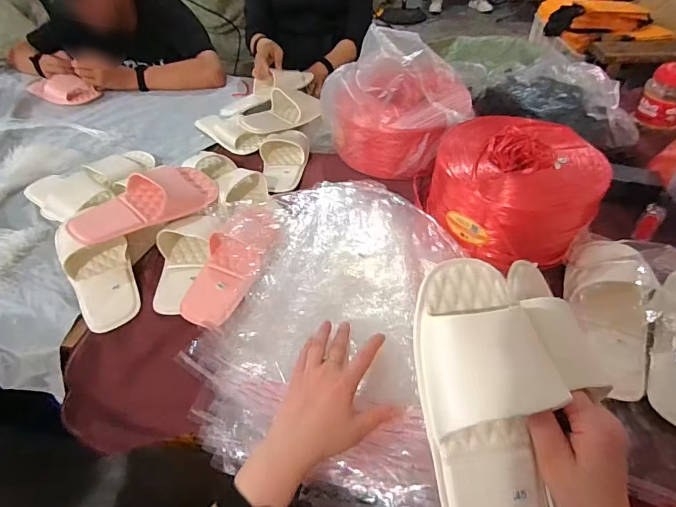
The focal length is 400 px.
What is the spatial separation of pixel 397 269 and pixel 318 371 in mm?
200

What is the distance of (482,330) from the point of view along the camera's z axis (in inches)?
13.26

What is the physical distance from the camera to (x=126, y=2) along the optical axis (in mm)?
1295

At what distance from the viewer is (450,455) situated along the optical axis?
13.34 inches

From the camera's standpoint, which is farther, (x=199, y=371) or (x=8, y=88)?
(x=8, y=88)

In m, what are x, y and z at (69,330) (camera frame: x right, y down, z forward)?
(-0.406, 0.117, 0.608)

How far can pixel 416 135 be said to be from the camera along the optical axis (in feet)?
2.489

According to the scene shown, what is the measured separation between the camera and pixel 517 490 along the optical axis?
0.340 m

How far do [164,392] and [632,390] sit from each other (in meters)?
0.612

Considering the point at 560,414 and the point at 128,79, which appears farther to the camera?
the point at 128,79

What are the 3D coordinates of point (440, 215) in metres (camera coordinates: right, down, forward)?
(0.173, -0.064, 0.676)

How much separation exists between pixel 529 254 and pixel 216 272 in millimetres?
497

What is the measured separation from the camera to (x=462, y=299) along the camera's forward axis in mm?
372

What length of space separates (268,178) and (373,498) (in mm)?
607

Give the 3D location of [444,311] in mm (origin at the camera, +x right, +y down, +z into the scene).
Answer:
(96, 52, 361)

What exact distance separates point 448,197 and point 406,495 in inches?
16.60

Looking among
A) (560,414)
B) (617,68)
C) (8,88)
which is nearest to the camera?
(560,414)

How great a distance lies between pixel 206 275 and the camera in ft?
2.083

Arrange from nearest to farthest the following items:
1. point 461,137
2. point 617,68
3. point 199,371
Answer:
1. point 199,371
2. point 461,137
3. point 617,68

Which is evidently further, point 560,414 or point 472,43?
point 472,43

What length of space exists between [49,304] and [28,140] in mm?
565

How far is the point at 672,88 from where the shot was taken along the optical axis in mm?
922

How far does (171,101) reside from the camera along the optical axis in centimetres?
118.9
